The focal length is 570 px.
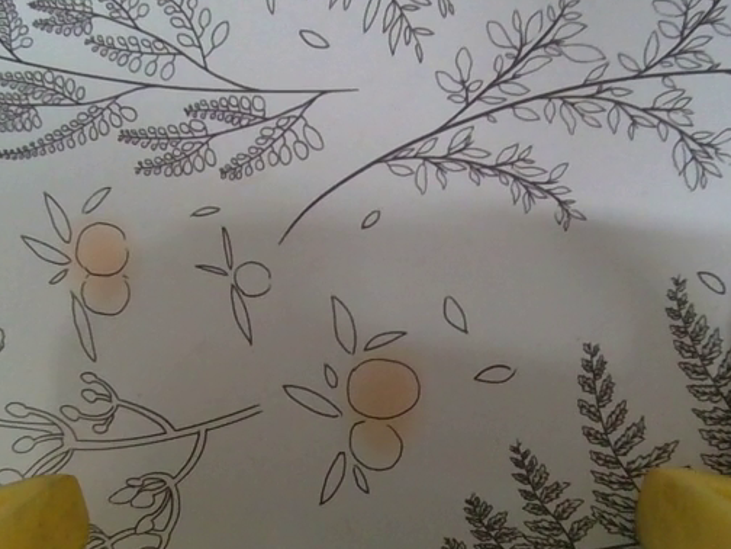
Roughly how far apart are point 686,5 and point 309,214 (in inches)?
2.87

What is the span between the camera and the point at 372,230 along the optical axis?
0.100 metres

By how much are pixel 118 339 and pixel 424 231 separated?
6.0 centimetres

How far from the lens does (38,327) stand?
0.105 m

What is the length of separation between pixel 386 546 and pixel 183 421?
43 millimetres

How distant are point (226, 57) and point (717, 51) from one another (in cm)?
8.4

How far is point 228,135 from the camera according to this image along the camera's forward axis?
0.103 meters

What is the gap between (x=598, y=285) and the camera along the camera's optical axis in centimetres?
9.7

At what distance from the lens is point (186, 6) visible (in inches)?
4.09

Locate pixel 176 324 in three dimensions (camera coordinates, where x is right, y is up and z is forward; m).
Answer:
(-0.035, -0.009, 0.103)

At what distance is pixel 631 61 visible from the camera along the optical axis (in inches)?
3.82

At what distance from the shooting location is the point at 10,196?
10.6 centimetres

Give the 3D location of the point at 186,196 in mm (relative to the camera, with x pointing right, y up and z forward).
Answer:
(-33, 14, 103)

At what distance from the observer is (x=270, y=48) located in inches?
4.03

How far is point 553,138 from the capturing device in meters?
0.098

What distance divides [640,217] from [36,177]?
0.360 ft

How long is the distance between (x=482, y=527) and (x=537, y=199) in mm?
58

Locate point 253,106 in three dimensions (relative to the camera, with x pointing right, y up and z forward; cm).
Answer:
(-2.0, 3.0, 10.2)
